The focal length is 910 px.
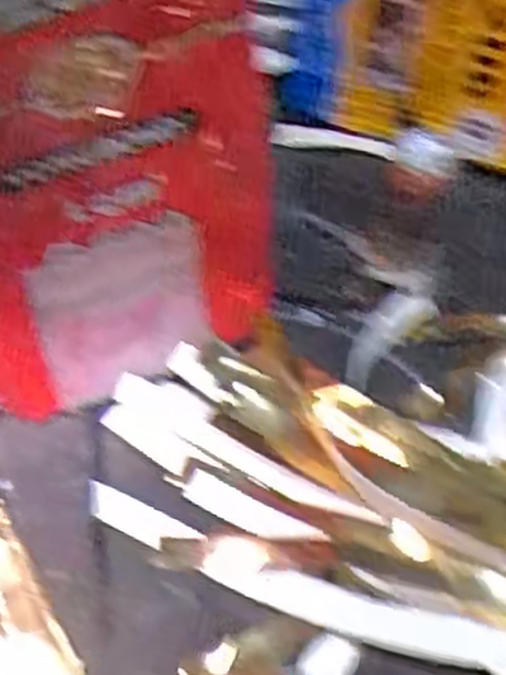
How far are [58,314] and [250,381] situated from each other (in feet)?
0.542

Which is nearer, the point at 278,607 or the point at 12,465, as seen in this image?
the point at 278,607

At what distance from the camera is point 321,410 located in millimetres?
718

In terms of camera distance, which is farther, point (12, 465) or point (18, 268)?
point (12, 465)

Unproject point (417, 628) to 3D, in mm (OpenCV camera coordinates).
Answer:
(111, 197, 616)

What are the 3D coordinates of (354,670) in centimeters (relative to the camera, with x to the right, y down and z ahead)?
(6.9, 22.6, 61.6)

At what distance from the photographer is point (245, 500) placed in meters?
0.697

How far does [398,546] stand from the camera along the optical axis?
25.38 inches

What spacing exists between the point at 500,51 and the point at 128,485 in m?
0.500

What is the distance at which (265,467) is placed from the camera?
70.7 centimetres

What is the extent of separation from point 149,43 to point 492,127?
1.440ft

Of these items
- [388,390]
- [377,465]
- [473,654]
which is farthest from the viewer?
[388,390]

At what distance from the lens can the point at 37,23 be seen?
0.504 m

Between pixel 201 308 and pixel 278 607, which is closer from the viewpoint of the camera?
pixel 278 607

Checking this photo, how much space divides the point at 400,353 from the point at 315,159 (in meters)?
0.273

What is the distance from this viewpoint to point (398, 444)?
680mm

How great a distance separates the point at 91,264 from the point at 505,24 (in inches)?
16.78

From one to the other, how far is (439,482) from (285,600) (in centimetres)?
13.8

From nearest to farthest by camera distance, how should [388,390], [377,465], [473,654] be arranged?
1. [473,654]
2. [377,465]
3. [388,390]

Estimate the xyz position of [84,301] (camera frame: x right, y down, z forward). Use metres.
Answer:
(-0.126, -0.027, 0.678)

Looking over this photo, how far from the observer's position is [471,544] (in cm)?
64.0

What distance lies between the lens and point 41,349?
2.307 ft

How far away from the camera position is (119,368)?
0.740m
